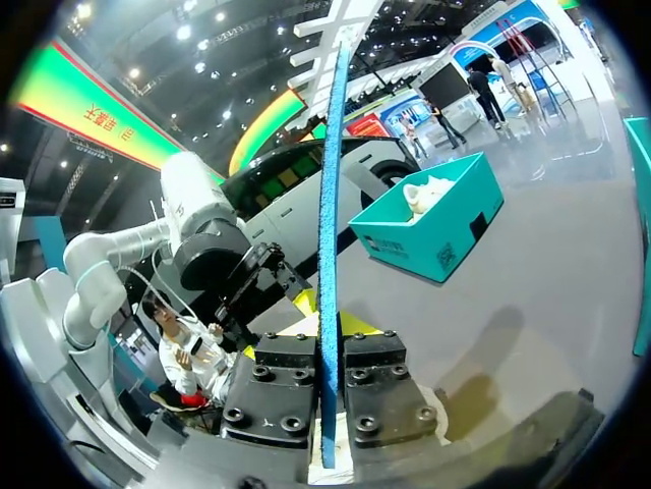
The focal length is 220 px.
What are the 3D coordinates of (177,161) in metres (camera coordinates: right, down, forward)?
(-0.273, -0.130, 0.299)

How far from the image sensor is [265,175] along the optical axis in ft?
8.505

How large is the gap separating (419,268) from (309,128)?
6.735m

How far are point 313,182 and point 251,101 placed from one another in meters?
4.748

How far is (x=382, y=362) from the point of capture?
0.238 feet

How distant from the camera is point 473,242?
1.266 feet

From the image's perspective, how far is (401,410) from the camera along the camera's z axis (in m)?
0.048

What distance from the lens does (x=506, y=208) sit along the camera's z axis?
15.39 inches

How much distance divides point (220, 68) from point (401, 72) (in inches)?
240.14

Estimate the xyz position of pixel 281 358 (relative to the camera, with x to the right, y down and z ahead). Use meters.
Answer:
(-0.019, 0.047, 0.071)

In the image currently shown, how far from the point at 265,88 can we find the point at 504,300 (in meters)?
6.904

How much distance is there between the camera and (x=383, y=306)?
0.446 metres

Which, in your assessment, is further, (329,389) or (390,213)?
(390,213)

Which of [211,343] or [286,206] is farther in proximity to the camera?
[286,206]

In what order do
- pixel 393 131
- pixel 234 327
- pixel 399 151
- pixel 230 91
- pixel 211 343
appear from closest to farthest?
1. pixel 234 327
2. pixel 211 343
3. pixel 399 151
4. pixel 230 91
5. pixel 393 131

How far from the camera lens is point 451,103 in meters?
4.758

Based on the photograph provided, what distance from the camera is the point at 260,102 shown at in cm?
546.7

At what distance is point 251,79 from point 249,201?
4.394 m

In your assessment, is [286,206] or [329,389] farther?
[286,206]

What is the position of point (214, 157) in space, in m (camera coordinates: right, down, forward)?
(-3.503, -2.320, 5.541)

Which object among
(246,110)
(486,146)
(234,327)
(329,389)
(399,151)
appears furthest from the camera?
(246,110)

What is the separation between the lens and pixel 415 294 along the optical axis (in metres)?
0.405

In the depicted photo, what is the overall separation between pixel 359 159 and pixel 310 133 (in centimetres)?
418.5
